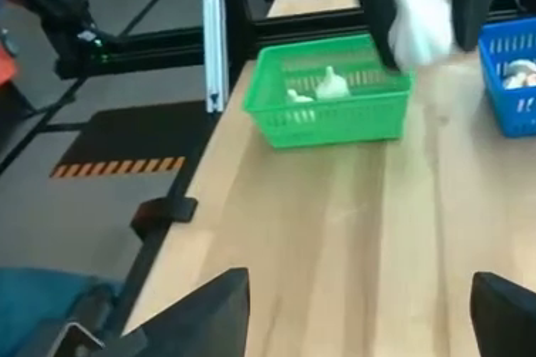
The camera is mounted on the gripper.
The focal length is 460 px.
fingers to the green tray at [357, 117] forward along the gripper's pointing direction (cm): 32
